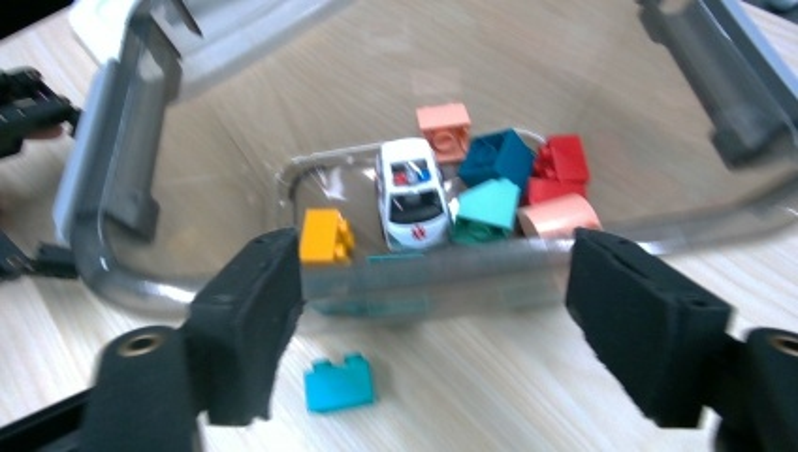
Looking at the picture, what's the actual width of the turquoise block seen at 337,385? Measure in centimeters.
Around 2.0cm, I'd say.
Camera distance of the white car seen at 413,193? Measure in centimeters.
Depth: 22.8cm.
length the turquoise block seen at 337,385 please
Measure in centimeters.
3.2cm.
